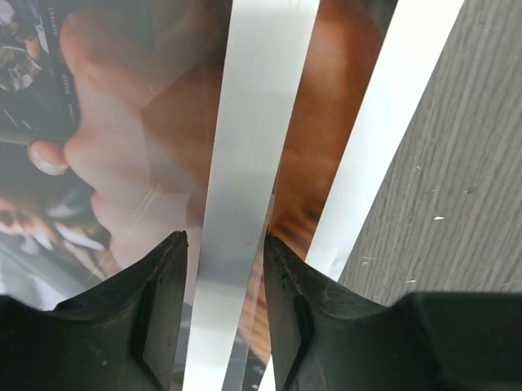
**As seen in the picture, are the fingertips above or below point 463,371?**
The fingertips appear above point 463,371 in the picture.

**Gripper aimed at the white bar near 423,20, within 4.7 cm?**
nope

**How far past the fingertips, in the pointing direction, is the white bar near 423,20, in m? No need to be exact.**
The white bar near 423,20 is 0.02 m ahead.

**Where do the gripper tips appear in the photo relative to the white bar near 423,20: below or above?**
The gripper tips appear below the white bar near 423,20 in the photo.

